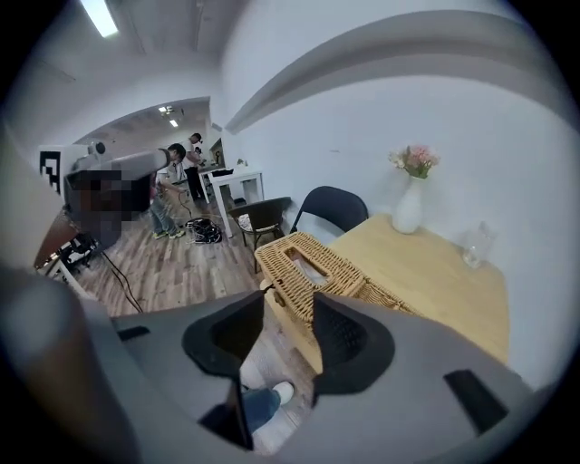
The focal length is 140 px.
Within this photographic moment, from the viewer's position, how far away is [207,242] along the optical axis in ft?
5.886

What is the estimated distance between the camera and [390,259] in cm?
37.1

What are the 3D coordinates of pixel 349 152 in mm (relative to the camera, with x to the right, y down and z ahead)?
(338, -417, 665)

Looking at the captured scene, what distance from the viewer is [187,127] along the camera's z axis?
14.404ft

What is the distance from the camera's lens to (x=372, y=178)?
611 mm

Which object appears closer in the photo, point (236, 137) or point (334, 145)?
point (334, 145)

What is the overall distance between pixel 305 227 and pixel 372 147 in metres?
0.887

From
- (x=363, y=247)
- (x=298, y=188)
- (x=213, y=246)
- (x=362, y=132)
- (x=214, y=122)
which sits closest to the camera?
(x=363, y=247)

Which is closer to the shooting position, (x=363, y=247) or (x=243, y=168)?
(x=363, y=247)

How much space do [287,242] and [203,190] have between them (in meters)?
3.677

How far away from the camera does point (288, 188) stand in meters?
1.309

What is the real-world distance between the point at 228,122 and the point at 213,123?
731mm

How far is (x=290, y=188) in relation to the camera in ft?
4.209

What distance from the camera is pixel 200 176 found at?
2.905 metres

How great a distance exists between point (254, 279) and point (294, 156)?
120.1 cm

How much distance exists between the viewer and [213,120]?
217.7cm

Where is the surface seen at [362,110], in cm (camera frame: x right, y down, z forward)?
(36.7, -58.7, 50.5)

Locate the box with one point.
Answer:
(304, 267)
